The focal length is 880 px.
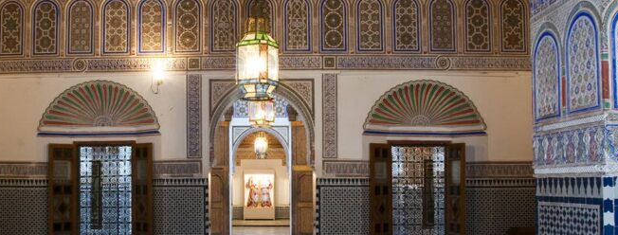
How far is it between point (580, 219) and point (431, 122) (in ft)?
15.4

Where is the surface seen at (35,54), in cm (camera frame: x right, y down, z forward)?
(-253, -58, 800)

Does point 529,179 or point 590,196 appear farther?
point 529,179

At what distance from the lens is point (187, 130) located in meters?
7.94

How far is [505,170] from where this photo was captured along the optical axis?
826cm

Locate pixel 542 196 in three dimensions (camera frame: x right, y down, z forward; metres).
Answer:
(1.06, 0.36, 4.12)

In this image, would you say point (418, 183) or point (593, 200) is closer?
point (593, 200)

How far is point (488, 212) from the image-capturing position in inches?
325

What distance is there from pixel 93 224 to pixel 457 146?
3.58 metres

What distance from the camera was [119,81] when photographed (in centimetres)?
795

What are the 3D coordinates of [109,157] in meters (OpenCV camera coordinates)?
(-1.98, 0.40, 8.62)

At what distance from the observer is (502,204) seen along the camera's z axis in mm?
8254

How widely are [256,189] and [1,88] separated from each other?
9.70 metres

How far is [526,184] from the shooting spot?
27.1ft

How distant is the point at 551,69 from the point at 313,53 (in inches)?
163

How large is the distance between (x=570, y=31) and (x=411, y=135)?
4.53 metres

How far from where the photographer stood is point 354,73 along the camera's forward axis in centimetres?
803

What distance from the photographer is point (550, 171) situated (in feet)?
13.1

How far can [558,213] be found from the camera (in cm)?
391

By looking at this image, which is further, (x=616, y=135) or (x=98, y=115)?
(x=98, y=115)

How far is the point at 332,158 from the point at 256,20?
2.21 meters
